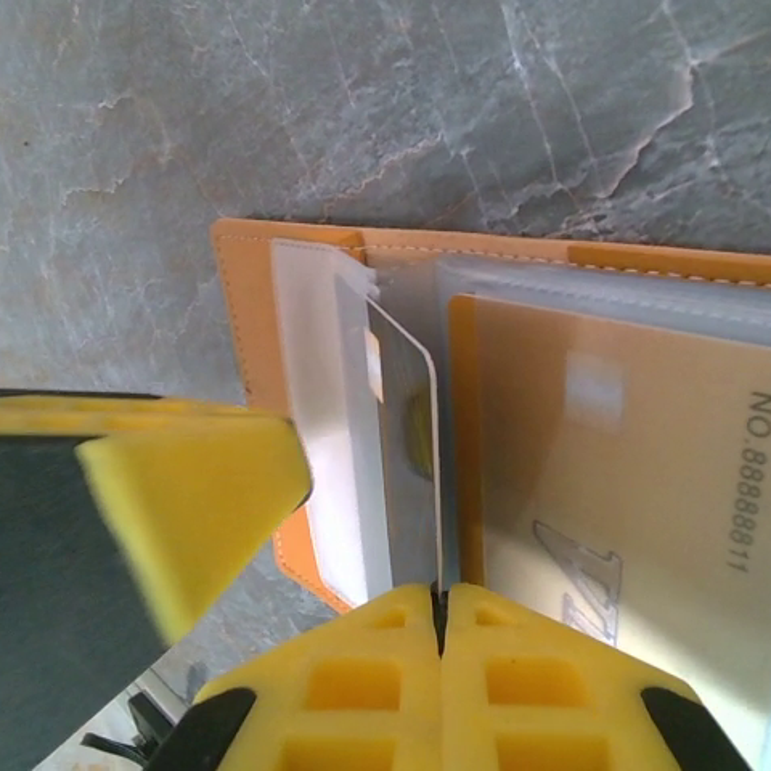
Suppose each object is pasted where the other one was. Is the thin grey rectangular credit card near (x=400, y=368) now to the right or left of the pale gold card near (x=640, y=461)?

right

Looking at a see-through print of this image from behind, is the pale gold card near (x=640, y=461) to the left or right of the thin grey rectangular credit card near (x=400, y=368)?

left

